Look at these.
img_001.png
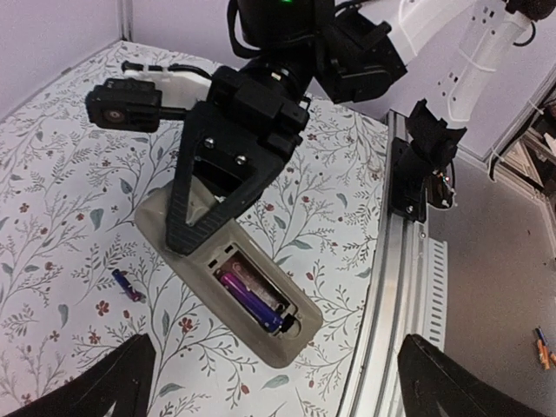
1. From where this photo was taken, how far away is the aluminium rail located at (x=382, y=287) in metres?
0.358 m
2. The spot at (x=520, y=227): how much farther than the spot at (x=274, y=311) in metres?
0.339 m
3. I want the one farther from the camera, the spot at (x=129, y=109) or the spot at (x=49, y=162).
The spot at (x=49, y=162)
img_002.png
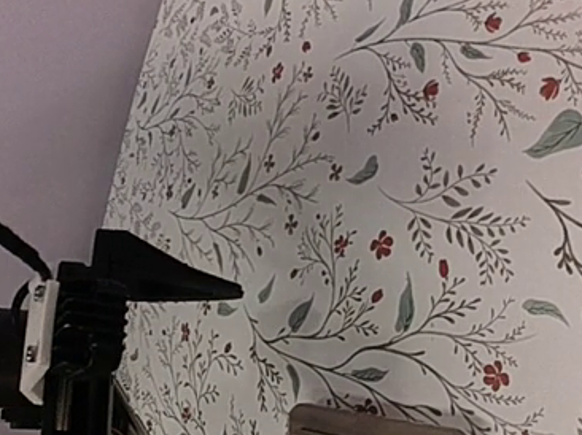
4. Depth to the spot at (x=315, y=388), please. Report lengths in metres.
0.334 m
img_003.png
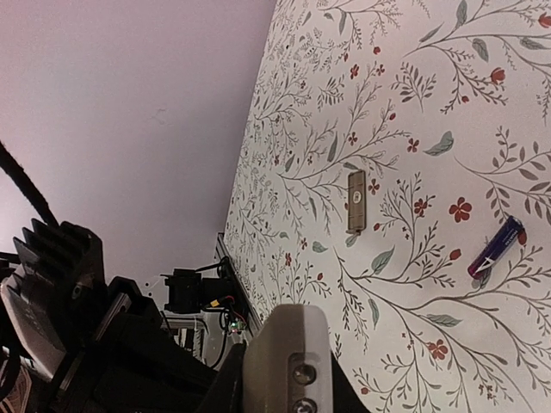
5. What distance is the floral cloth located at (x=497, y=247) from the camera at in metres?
0.132 m
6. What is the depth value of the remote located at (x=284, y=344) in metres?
0.061 m
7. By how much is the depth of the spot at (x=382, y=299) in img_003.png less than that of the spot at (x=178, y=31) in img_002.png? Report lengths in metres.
0.436 m
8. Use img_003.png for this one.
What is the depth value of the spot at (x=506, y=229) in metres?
0.127 m
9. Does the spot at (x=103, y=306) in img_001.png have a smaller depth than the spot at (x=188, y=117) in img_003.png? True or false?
True
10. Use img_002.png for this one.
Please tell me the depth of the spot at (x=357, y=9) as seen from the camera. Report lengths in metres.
0.367 m
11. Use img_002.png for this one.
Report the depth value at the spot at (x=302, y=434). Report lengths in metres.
0.298 m
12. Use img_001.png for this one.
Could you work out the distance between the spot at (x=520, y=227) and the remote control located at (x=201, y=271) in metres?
0.681 m
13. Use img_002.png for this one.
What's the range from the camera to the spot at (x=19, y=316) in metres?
0.257 m
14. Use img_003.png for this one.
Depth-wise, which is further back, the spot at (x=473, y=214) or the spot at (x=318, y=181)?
The spot at (x=318, y=181)
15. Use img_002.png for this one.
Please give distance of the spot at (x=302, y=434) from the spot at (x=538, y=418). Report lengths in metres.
0.140 m
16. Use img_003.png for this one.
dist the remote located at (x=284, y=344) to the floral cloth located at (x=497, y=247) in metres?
0.141 m
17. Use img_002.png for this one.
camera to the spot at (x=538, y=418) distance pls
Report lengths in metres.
0.209 m
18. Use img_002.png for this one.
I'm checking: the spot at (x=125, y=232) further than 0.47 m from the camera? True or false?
False
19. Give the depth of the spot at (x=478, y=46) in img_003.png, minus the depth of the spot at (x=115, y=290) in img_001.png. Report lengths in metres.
-0.137 m
